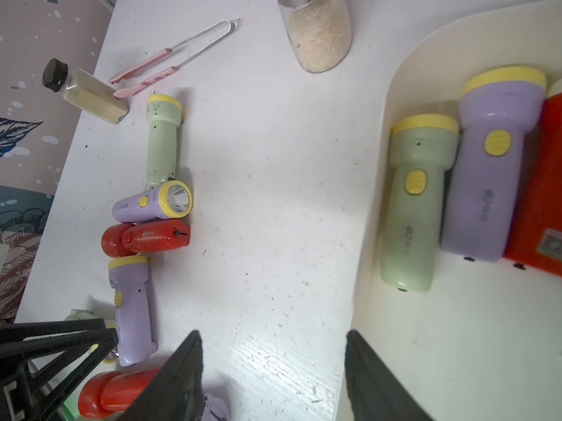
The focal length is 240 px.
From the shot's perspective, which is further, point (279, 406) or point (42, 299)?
point (42, 299)

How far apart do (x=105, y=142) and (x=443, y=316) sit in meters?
0.56

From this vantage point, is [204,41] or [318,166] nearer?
[318,166]

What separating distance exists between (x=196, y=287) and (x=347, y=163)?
22.6 cm

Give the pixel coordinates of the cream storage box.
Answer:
(381, 175)

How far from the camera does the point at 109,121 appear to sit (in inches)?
16.32

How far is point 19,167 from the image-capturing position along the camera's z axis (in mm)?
475

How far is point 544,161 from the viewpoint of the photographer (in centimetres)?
15.6

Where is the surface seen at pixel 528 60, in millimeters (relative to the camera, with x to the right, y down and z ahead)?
(163, -92, 159)

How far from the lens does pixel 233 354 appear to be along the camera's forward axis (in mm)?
258

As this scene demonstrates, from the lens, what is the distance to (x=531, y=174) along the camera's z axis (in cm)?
16.3

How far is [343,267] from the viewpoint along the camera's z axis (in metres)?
0.23

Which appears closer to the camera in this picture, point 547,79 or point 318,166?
point 547,79

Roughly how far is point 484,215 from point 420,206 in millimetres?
35

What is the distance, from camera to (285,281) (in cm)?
24.7

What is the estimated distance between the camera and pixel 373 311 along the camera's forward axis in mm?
208

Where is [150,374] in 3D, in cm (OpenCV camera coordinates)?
(-15.2, 17.7, 27.1)

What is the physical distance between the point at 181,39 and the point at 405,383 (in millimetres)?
514
